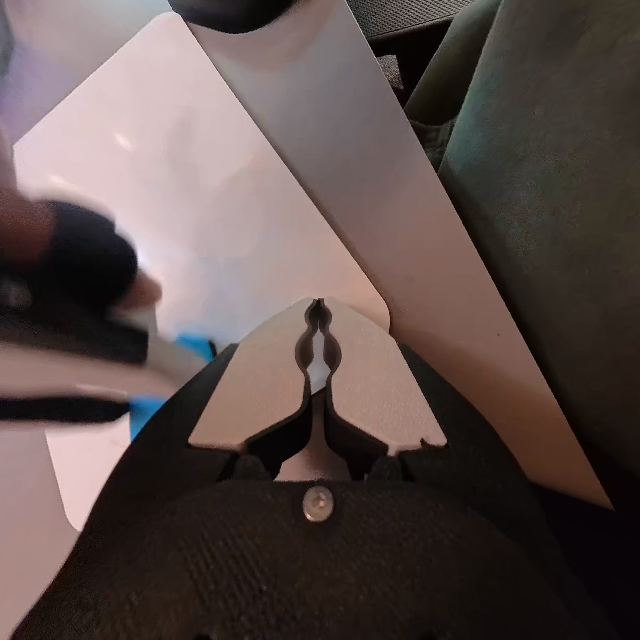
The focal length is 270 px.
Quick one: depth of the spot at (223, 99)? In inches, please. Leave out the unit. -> 7.5
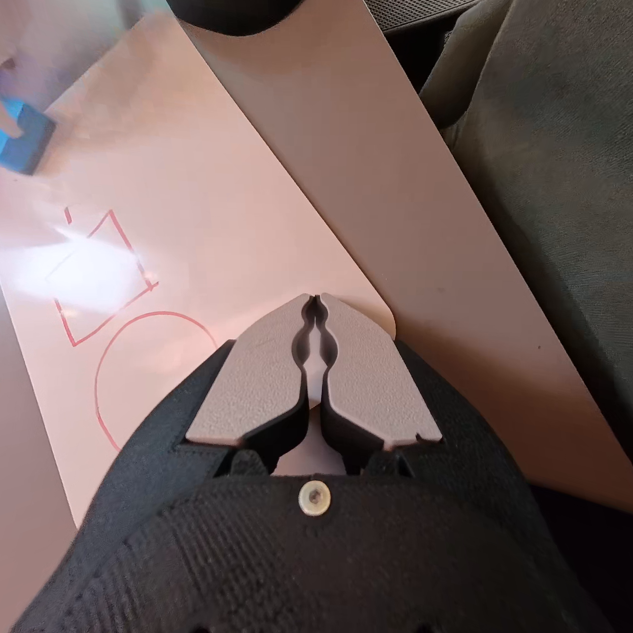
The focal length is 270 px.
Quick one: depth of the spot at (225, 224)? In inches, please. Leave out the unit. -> 6.7
